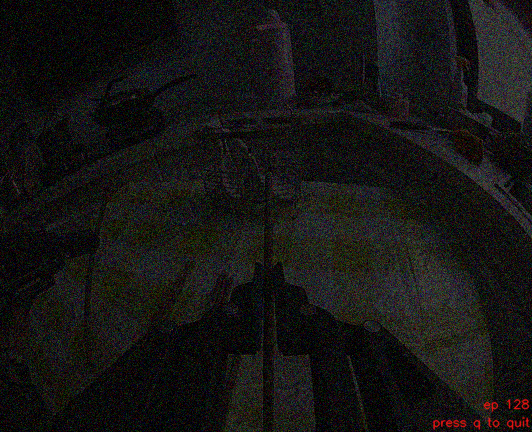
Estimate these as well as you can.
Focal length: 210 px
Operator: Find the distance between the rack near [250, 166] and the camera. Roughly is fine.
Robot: 30 centimetres
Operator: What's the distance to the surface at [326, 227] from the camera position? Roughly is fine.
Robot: 31 centimetres
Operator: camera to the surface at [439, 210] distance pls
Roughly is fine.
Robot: 34 centimetres
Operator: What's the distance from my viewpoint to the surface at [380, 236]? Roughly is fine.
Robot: 28 centimetres
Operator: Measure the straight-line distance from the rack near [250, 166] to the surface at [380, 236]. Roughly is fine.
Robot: 23 centimetres
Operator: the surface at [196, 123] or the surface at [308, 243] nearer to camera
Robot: the surface at [308, 243]
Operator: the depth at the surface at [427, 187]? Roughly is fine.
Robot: 36 centimetres
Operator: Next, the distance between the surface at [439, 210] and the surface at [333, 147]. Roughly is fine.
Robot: 43 centimetres
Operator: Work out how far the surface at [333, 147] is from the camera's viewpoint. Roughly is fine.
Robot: 66 centimetres
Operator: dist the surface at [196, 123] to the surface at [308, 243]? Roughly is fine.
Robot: 51 centimetres
